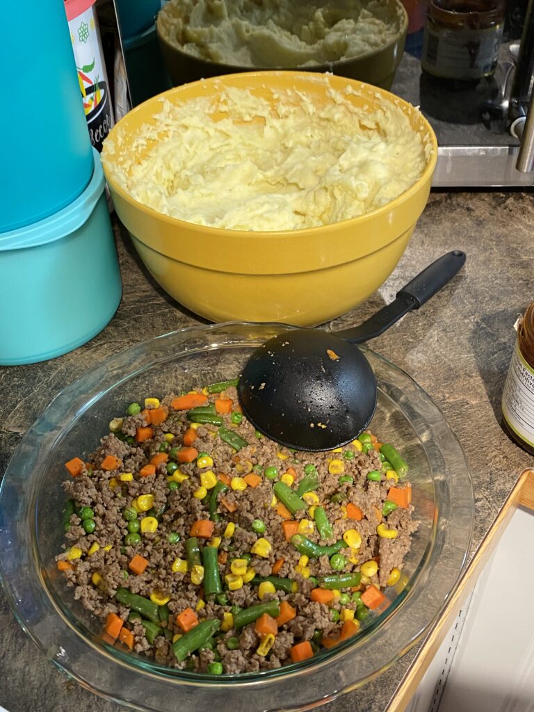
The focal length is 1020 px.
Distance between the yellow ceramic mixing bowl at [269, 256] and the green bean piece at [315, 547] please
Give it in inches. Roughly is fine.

It comes to 9 in.

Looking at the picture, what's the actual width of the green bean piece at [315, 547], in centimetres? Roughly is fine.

It measures about 1 cm.

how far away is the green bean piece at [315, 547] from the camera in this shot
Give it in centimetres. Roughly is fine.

Estimated at 68 cm.

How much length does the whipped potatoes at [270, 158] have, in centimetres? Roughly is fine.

around 28 cm

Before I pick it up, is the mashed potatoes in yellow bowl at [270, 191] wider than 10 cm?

yes

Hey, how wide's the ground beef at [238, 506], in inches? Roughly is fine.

Close to 9 in.

